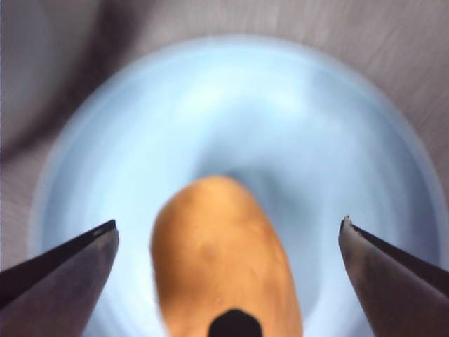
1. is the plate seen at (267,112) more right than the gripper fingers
yep
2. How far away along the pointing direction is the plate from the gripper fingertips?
That'd be 2.8 inches.
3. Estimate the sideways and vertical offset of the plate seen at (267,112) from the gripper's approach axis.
The in-plane displacement from the gripper axis to the plate seen at (267,112) amounts to 0.9 inches to the right and 1.4 inches up.
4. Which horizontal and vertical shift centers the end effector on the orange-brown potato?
0.1 inches to the left and 0.3 inches down, roughly.
